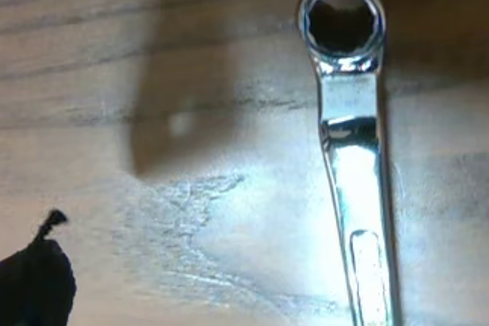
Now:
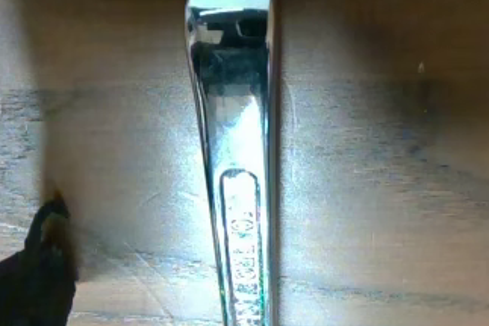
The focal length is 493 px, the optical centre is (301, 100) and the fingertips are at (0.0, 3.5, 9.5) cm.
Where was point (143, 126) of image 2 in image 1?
[290, 199]
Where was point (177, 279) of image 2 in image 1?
[319, 318]
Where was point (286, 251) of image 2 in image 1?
[405, 294]
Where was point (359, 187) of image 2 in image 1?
[460, 239]
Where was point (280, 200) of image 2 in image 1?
[397, 253]
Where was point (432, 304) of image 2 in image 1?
out of view
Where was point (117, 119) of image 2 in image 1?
[271, 195]
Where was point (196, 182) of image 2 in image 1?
[331, 240]
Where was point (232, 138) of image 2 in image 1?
[357, 207]
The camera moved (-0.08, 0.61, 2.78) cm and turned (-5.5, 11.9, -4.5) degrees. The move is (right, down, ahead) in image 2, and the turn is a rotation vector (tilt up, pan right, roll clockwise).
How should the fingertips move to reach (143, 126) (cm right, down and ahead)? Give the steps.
In image 1: (290, 199)
Lens distortion: small
Without the rotation = (290, 199) rotated by (5.5, -11.9, 4.5) degrees = (180, 147)
Disparity in x = 180 - 143 = 37 px
Pixels from centre = 180 - 301 = -121 px
Depth = (focal length * move right - pixels from centre * move ahead) / disparity = (493 * (-0.08) - (-121) * 2.78) / 37 = (-39.44 - (-336.38)) / 37 = 296.94 / 37 = 8.0 cm
Right of the camera = (x - centre x) * depth / focal length = (143 - 301) * 8.0 / 493 = -2.6 cm
Down from the camera = (y - centre y) * depth / focal length = (126 - 100) * 8.0 / 493 = 0.4 cm
Offset = (right, down, depth) - fingertips = (-2.6, 0.4, 8.0) - (0.0, 3.5, 9.5) = (-2.6, -3.1, -1.5) cm
Between the fingers? no
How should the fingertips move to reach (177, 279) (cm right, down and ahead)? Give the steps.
In image 1: (319, 318)
Lens distortion: small
Without the rotation = (319, 318) rotated by (5.5, -11.9, 4.5) degrees = (202, 263)
Disparity in x = 202 - 177 = 25 px
Pixels from centre = 202 - 301 = -99 px
Depth = (focal length * move right - pixels from centre * move ahead) / disparity = (493 * (-0.08) - (-99) * 2.78) / 25 = (-39.44 - (-275.22)) / 25 = 235.78 / 25 = 9.4 cm
Right of the camera = (x - centre x) * depth / focal length = (177 - 301) * 9.4 / 493 = -2.4 cm
Down from the camera = (y - centre y) * depth / focal length = (279 - 100) * 9.4 / 493 = 3.4 cm
Offset = (right, down, depth) - fingertips = (-2.4, 3.4, 9.4) - (0.0, 3.5, 9.5) = (-2.4, -0.1, -0.1) cm
Between the fingers? maybe
